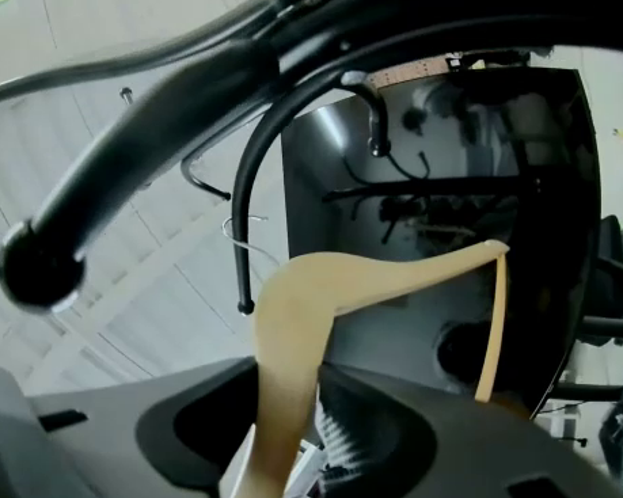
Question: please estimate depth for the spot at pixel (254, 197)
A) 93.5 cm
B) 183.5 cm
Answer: B

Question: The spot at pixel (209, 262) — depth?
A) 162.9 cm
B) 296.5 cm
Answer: A

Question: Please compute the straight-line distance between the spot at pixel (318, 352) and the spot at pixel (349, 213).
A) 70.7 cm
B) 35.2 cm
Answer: B

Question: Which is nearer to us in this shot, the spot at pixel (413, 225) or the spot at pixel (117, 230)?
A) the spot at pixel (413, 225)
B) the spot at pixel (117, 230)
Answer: A

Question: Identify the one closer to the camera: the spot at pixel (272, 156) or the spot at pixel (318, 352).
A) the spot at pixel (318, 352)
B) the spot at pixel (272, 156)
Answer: A

